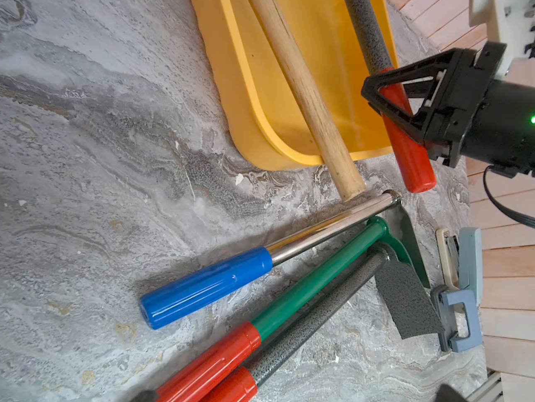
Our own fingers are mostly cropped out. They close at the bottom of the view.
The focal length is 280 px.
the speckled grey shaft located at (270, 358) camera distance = 25.2 centimetres
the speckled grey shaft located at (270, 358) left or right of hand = left
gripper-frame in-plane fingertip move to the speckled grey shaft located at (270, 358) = 2.2 centimetres left and 11.4 centimetres down
